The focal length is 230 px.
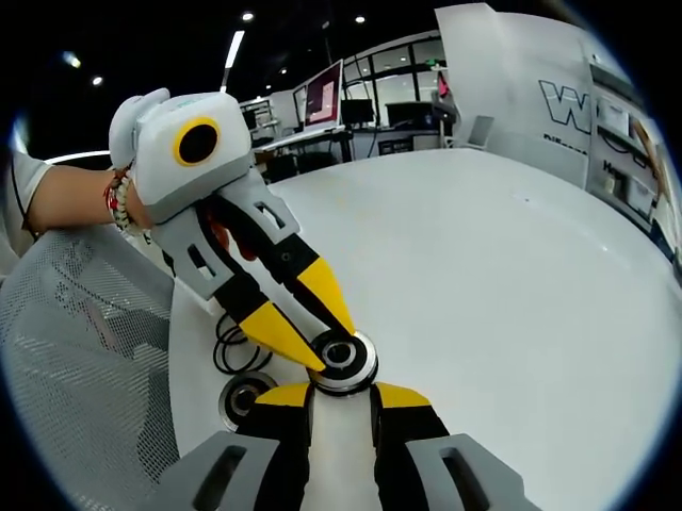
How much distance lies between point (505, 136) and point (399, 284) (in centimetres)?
215.6

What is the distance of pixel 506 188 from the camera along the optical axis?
1.215 ft

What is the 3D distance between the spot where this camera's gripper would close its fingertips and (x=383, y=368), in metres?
0.022

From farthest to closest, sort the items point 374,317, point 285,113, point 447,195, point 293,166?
point 285,113 > point 293,166 > point 447,195 > point 374,317

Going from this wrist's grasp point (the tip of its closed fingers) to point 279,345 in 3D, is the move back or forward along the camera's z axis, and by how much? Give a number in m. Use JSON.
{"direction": "back", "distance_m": 0.020}

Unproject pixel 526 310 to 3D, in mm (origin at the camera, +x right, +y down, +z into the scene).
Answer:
(155, 31, 141)

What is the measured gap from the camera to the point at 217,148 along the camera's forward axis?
9.6 cm

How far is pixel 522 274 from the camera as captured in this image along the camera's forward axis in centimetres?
17.4

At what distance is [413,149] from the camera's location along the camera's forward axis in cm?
197.4

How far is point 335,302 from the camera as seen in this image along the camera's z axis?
127mm

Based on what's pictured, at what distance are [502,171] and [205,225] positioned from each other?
72.4cm

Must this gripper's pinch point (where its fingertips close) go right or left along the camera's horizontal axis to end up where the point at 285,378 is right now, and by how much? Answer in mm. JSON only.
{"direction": "left", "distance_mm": 42}

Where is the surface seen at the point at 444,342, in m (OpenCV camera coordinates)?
(0.070, 0.047, 0.138)

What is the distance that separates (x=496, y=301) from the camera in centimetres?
15.5

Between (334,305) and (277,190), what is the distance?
44.4 cm

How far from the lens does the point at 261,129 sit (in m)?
3.594

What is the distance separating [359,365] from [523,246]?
245 millimetres

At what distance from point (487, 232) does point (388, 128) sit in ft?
7.158

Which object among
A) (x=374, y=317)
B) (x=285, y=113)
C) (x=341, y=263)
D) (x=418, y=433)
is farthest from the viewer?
(x=285, y=113)

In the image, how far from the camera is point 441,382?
0.380 feet

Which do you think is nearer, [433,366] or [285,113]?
[433,366]

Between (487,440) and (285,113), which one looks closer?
(487,440)

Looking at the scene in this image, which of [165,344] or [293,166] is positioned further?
[293,166]

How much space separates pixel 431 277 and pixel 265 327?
146mm

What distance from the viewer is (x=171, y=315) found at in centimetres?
19.3

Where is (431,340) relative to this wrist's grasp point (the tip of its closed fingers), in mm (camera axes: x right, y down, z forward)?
(56, -16, 16)

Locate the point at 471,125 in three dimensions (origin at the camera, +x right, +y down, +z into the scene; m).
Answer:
(1.295, -1.497, 1.623)
